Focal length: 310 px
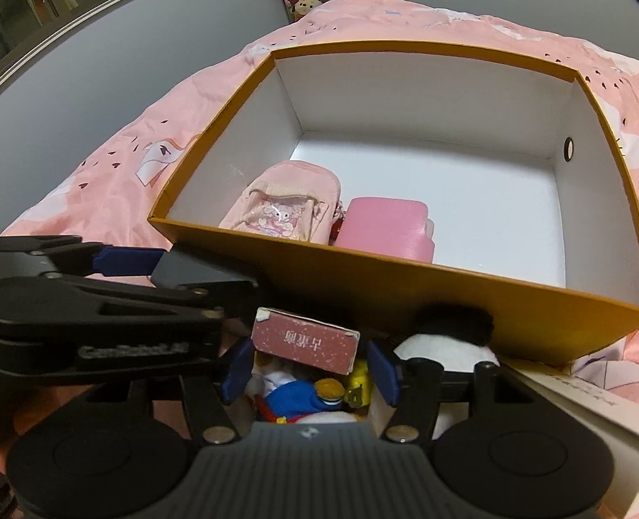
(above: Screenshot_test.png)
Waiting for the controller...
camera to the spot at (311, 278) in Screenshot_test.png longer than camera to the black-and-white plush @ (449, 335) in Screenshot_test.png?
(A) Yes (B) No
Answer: A
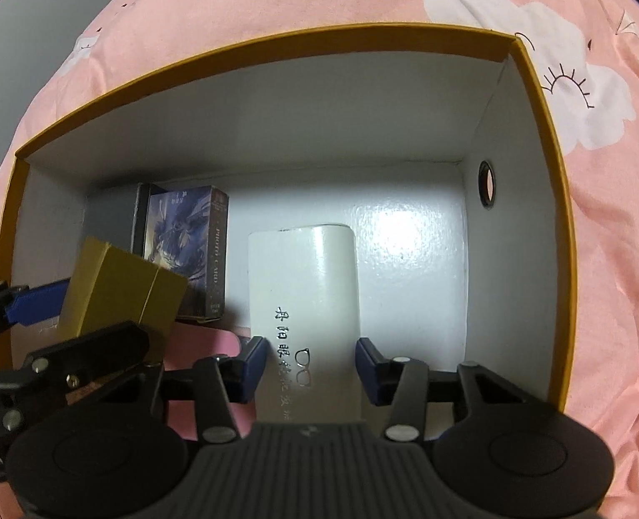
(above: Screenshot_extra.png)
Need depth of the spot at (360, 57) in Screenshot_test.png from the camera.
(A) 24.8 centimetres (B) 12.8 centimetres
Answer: A
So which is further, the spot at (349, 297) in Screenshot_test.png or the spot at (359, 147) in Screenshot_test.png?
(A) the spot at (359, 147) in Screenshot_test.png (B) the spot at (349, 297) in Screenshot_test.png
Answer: A
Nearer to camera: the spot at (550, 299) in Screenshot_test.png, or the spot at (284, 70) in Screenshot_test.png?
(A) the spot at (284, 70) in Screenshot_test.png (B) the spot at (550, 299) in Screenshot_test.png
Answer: B
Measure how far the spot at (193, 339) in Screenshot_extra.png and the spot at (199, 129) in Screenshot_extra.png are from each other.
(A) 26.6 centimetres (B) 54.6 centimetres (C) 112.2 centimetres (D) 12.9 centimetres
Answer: D
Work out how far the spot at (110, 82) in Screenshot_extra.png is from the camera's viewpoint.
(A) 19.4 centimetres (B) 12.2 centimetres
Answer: A
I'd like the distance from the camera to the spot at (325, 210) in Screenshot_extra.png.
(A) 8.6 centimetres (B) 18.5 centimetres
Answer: B
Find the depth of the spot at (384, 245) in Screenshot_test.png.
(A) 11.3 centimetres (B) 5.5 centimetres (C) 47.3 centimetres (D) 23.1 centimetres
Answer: D
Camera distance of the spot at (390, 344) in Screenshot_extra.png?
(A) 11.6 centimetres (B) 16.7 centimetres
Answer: B
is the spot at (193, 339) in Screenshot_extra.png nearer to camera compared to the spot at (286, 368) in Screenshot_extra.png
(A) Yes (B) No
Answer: B
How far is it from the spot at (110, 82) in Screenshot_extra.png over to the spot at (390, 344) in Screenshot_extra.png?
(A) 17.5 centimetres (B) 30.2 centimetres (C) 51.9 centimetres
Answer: B
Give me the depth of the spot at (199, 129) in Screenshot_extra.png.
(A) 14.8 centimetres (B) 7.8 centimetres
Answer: A
